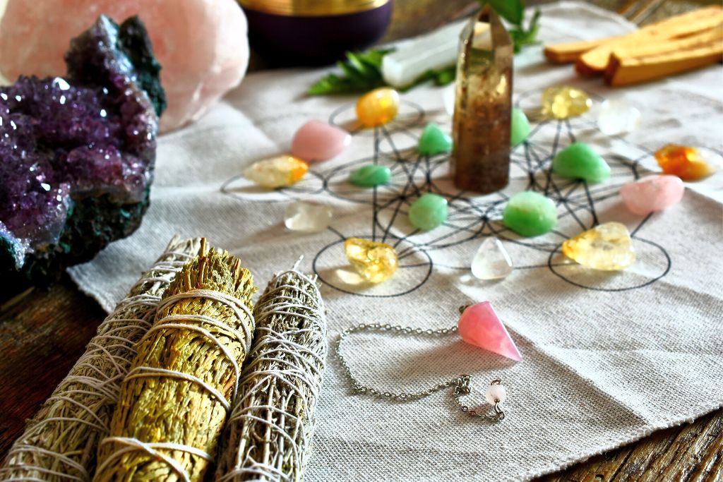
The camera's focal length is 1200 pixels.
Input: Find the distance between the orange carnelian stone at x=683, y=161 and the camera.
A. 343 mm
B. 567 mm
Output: B. 567 mm
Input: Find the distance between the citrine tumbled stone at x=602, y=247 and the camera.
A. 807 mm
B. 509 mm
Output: B. 509 mm
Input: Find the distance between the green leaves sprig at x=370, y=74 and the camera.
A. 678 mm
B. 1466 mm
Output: A. 678 mm
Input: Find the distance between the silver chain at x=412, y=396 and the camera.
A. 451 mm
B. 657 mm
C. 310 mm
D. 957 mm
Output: A. 451 mm
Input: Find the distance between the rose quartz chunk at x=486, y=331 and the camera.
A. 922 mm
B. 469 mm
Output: B. 469 mm
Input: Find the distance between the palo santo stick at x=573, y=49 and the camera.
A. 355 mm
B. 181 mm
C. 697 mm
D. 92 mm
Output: C. 697 mm
